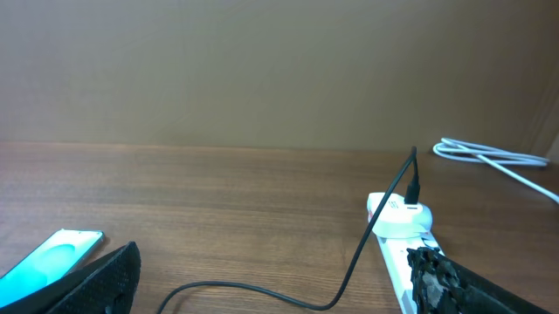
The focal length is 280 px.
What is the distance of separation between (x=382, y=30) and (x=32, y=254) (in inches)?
25.24

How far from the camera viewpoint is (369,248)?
0.356m

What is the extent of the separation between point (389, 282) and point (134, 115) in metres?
0.601

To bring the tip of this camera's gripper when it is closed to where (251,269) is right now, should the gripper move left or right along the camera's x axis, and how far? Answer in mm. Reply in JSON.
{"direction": "left", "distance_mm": 28}

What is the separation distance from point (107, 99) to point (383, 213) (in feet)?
2.001

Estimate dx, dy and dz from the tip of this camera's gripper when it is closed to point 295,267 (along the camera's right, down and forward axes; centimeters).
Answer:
(2.2, 9.4, 23.3)

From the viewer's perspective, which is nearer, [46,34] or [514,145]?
[46,34]

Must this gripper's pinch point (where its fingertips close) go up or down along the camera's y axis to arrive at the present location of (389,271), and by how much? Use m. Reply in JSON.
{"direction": "down", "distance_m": 0.096}

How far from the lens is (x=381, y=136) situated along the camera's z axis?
0.632m

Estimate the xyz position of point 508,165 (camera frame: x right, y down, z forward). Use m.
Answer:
(0.476, 0.019, 0.575)

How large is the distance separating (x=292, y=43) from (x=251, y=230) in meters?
0.372

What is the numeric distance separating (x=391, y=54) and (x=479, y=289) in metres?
0.570

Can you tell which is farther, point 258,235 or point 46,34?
point 46,34

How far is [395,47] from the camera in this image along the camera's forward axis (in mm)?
550

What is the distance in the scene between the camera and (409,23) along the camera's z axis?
0.529 m

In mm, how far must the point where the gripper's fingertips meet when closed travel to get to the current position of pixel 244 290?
234

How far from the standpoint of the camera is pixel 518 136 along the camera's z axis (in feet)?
2.006

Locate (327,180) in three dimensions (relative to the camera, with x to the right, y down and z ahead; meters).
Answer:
(0.092, 0.045, 0.512)

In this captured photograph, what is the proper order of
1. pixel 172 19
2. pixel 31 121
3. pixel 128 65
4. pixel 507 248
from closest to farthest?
pixel 507 248, pixel 172 19, pixel 128 65, pixel 31 121

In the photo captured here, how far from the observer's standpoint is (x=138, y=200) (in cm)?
45.2

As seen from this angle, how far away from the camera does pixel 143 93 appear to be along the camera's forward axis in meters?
0.615

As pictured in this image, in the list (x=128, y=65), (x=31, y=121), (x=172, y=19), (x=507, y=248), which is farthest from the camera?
(x=31, y=121)

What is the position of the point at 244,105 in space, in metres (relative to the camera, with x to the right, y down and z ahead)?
(-0.069, -0.111, 0.616)

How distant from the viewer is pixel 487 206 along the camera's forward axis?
1.457ft

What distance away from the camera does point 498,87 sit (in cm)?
57.0

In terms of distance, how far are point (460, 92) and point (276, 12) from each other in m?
0.407

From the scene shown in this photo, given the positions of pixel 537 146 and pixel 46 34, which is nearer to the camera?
pixel 46 34
